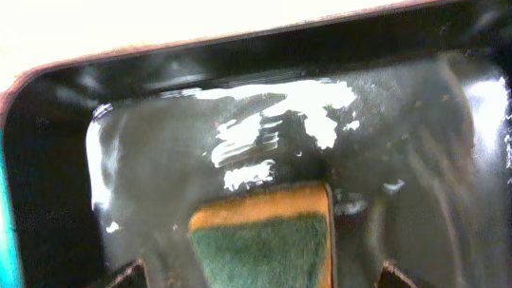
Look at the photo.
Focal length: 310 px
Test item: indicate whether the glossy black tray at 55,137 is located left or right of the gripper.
Left.

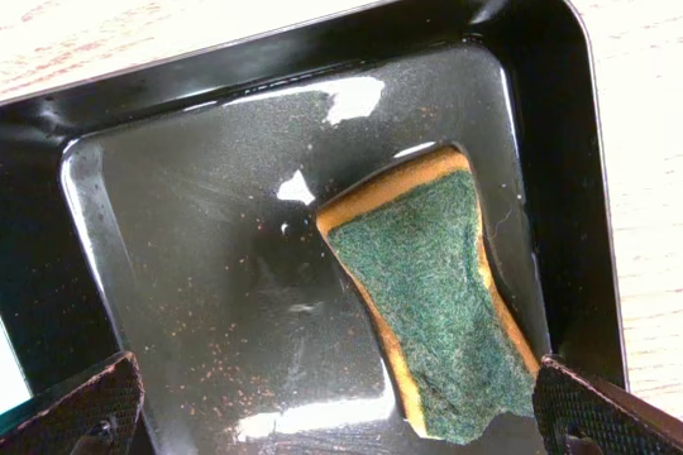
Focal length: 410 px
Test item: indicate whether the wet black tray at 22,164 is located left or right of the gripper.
Left.

